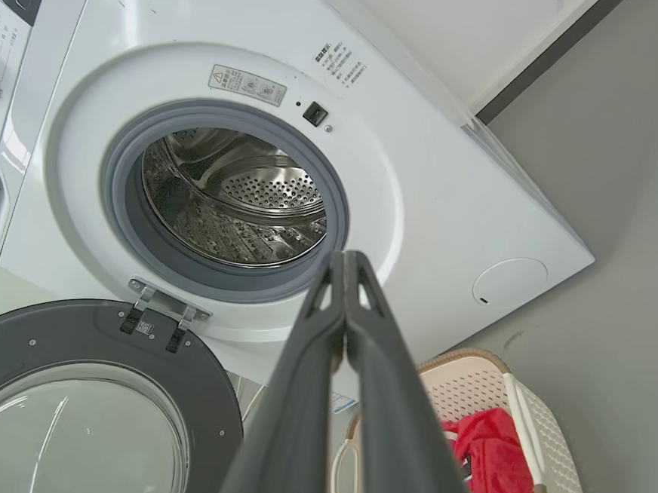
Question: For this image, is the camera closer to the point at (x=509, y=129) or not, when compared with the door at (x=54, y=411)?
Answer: no

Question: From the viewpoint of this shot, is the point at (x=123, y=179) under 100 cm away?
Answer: yes

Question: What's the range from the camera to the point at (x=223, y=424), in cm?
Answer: Its depth is about 60.5 cm.

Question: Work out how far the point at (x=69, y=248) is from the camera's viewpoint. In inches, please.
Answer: The depth is 21.7 in.

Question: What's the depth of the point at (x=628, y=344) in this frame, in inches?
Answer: It's roughly 18.9 in from the lens.

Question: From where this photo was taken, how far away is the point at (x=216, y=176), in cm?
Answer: Roughly 91.3 cm.

